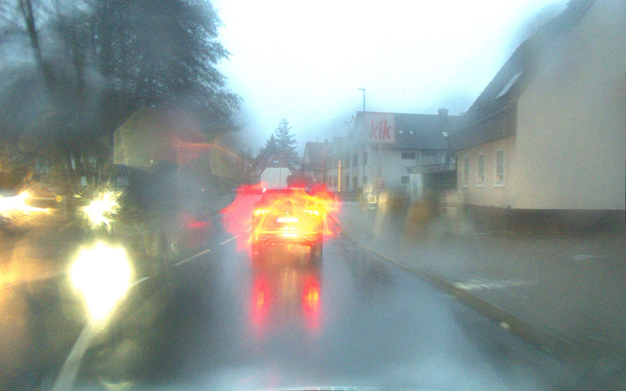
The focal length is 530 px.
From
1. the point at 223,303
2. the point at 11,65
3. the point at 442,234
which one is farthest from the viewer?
the point at 11,65

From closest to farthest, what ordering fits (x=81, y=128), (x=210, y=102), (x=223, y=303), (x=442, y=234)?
(x=223, y=303) < (x=442, y=234) < (x=81, y=128) < (x=210, y=102)

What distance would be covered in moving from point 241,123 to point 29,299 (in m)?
12.9

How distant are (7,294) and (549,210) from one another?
1732cm

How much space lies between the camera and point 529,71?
20047 mm

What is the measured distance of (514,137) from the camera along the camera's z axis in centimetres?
1931

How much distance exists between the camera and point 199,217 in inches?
1155

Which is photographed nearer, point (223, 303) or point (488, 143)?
point (223, 303)

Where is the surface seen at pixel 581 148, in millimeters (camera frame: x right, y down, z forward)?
(9681, -1545, 19341)

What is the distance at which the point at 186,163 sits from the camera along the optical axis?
42304 mm

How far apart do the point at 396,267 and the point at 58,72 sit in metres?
15.0

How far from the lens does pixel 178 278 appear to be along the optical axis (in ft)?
30.4

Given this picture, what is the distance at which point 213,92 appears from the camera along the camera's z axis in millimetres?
26349

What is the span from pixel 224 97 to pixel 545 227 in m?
16.9

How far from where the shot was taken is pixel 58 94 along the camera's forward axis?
19.1 metres

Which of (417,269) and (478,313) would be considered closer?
(478,313)

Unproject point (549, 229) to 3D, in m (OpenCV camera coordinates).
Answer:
(8.37, 1.29, 19.02)

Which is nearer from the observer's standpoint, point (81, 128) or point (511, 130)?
point (511, 130)

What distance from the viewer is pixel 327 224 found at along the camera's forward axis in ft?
41.2

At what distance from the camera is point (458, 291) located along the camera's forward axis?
8173 millimetres

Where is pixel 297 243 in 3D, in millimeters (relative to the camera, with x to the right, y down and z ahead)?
(-480, 1162, 12433)

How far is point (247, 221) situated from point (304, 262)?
1638 mm

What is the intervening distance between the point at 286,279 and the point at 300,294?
0.48 meters
